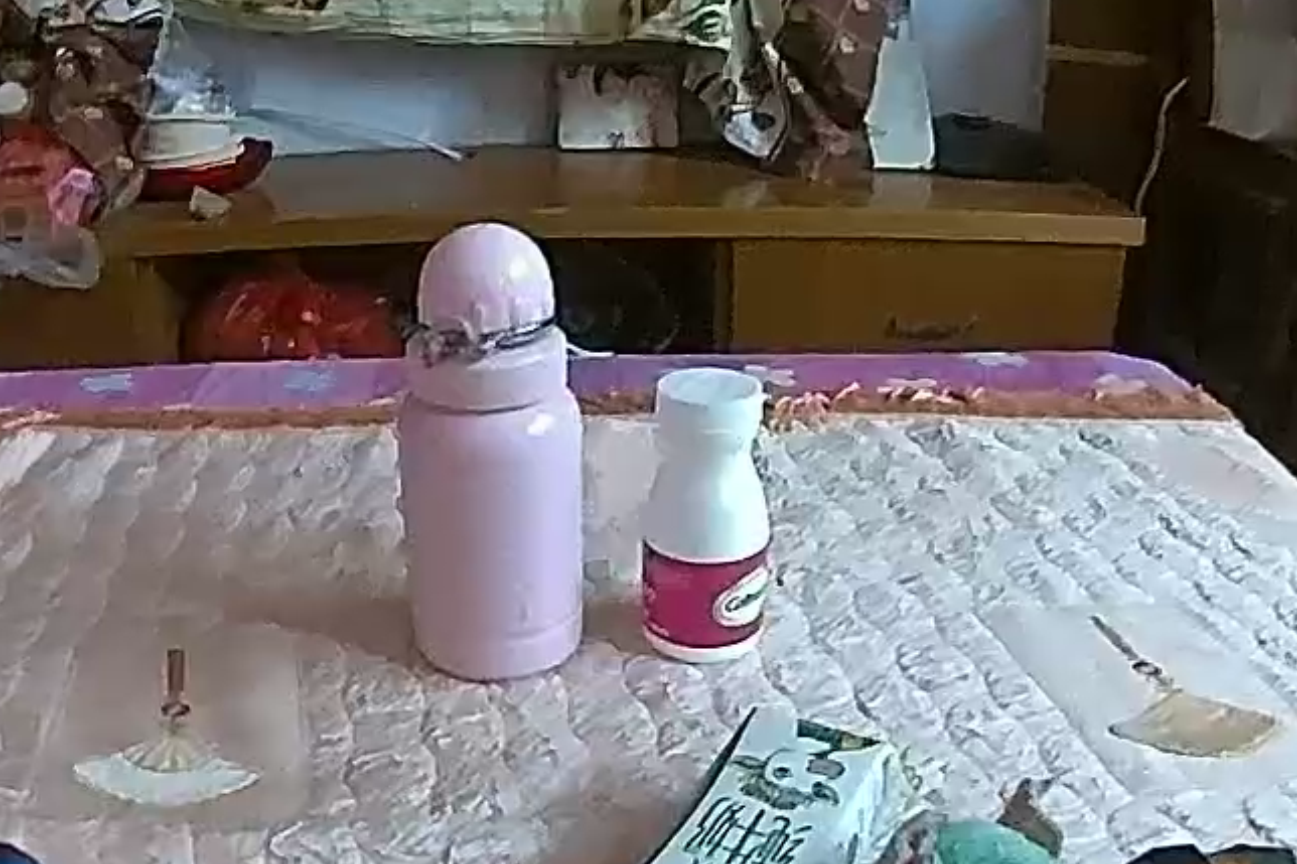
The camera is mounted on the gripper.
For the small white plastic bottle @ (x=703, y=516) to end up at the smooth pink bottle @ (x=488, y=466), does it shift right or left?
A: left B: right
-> A
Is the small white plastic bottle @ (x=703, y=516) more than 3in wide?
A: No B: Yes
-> A
